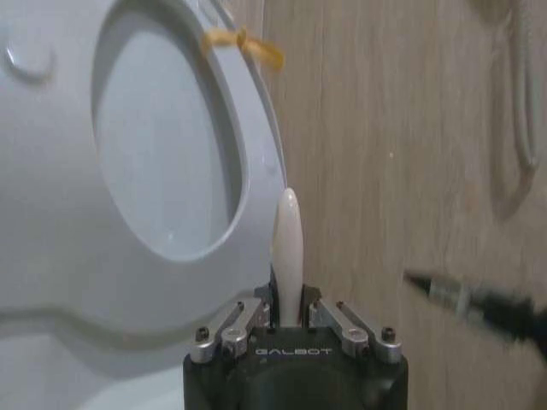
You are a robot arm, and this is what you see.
- farther item, the point at (x=67, y=32) vs the point at (x=320, y=282): The point at (x=320, y=282)
- the point at (x=369, y=43) depth value: 703 millimeters
- which farther the point at (x=305, y=315) or the point at (x=120, y=185): The point at (x=120, y=185)
- the point at (x=320, y=282) distance from the point at (x=369, y=43): 479 millimeters
- depth to the point at (x=256, y=23): 957 millimeters
- distance camera to the point at (x=435, y=166): 567 millimeters
- line length the point at (x=67, y=32) to the point at (x=120, y=185): 125 millimeters
